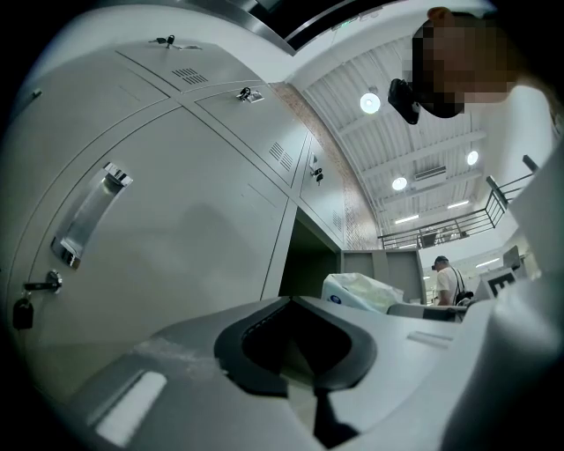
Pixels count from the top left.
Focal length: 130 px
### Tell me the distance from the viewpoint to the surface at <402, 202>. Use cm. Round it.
about 402 cm

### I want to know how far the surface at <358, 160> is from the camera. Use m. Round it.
about 3.66 m

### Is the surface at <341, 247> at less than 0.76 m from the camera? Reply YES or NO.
YES

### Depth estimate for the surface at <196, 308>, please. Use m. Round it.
about 0.11 m

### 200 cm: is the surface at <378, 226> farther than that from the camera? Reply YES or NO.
YES

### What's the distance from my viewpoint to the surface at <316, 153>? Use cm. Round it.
about 49 cm

